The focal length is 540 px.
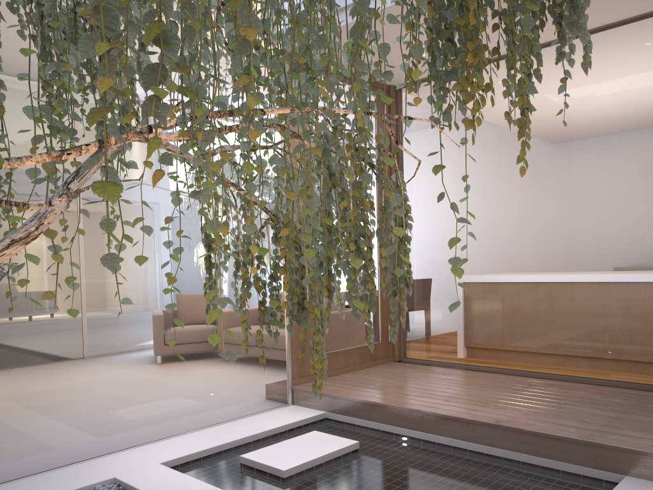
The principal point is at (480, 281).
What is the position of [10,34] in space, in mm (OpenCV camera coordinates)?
(-2320, -1215, 2637)

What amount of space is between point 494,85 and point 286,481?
3119mm

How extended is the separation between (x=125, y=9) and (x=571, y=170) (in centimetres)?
352

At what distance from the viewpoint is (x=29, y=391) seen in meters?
2.72

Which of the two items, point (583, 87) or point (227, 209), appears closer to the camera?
point (227, 209)

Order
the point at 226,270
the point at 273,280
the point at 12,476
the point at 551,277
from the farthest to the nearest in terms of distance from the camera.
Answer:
the point at 551,277 > the point at 12,476 > the point at 226,270 > the point at 273,280

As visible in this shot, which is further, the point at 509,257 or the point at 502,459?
the point at 509,257

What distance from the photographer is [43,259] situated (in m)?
2.76

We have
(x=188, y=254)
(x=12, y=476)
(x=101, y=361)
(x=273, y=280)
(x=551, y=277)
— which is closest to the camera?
(x=273, y=280)

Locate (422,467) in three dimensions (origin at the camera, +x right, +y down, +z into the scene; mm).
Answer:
(-270, 978, 2810)

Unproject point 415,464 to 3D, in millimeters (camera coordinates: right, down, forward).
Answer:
(-312, 978, 2858)

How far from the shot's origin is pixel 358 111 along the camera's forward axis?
0.67 meters

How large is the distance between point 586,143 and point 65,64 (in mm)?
3105

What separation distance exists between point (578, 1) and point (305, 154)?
650mm

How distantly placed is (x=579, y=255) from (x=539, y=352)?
2.61ft

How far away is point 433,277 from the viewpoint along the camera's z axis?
462 centimetres

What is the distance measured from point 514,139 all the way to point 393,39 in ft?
3.70

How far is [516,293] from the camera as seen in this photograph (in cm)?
414

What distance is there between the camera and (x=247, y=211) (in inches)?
67.1

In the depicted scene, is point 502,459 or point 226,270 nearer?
point 226,270

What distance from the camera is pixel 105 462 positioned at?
289 centimetres

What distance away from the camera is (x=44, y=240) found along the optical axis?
2.76m

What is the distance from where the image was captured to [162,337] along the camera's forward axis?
10.6 ft
